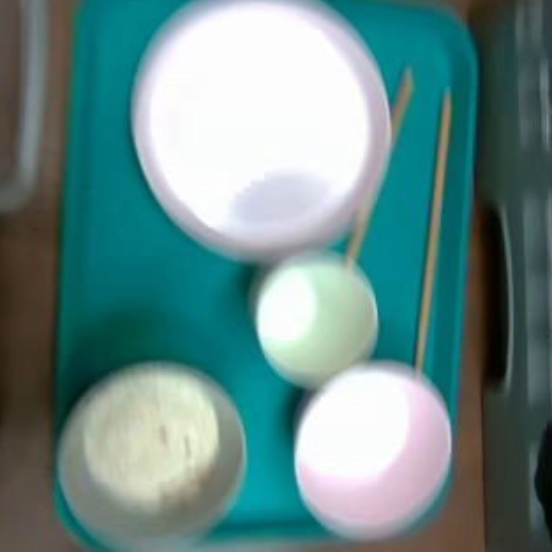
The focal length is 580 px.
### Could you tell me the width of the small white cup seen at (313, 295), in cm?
7.6 cm.

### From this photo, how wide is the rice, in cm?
8.9 cm.

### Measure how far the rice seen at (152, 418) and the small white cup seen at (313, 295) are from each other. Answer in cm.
15.2 cm.

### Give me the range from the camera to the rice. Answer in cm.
40.3 cm.

